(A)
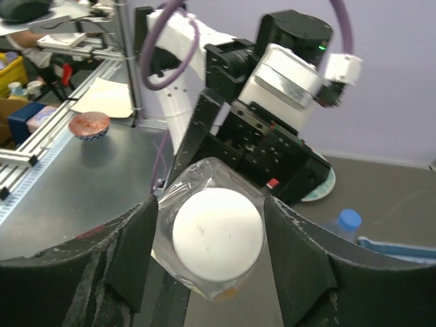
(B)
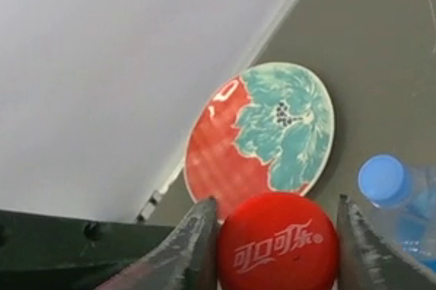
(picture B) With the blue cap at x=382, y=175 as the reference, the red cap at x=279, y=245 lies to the left in the picture.
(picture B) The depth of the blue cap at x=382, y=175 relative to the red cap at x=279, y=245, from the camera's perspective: farther.
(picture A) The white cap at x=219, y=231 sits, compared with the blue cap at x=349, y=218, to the left in the photo.
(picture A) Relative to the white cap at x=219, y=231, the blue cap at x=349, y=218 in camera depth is farther.
